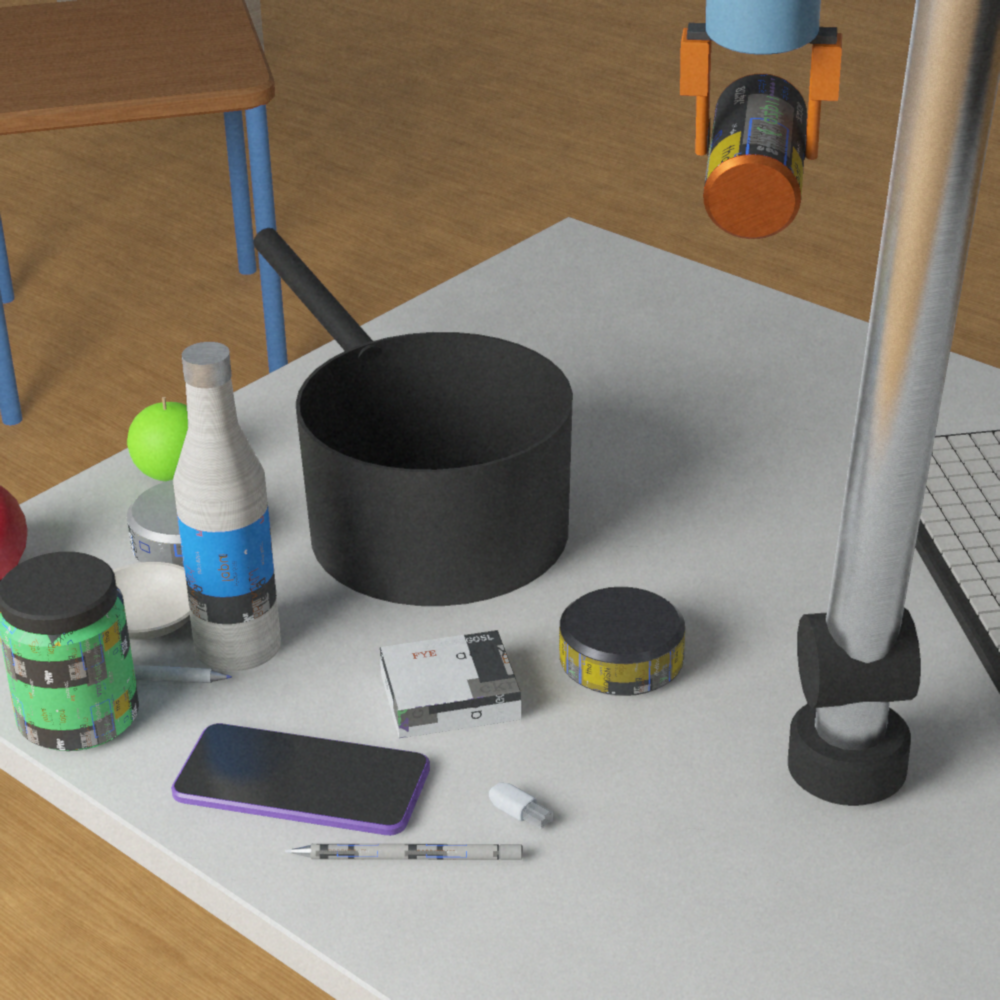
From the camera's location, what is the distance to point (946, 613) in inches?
56.30

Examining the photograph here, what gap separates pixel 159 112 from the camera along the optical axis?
104.70 inches

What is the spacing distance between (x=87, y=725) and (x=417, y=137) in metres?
2.515

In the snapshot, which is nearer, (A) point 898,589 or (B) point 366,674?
(A) point 898,589

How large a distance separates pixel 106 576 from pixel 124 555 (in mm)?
215

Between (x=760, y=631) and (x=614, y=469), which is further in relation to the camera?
(x=614, y=469)

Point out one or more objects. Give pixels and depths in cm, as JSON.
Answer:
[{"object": "pot", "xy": [429, 427], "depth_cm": 158.9}, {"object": "box", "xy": [450, 683], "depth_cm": 133.3}]

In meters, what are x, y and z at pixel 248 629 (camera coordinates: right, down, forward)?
(-0.170, 0.087, 1.373)

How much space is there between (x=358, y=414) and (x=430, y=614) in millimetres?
197

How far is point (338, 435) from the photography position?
154.9 cm

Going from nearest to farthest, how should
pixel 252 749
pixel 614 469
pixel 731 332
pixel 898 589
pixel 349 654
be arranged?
pixel 898 589 → pixel 252 749 → pixel 349 654 → pixel 614 469 → pixel 731 332

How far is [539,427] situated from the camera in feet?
5.071

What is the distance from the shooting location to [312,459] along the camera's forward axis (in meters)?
1.434

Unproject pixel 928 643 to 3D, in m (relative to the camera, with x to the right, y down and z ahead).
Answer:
(0.295, 0.099, 1.401)

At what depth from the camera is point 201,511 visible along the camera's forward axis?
131.9 centimetres

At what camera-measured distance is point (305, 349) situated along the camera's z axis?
302.9 centimetres

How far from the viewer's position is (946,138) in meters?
0.977

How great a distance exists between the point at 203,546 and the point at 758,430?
513 mm
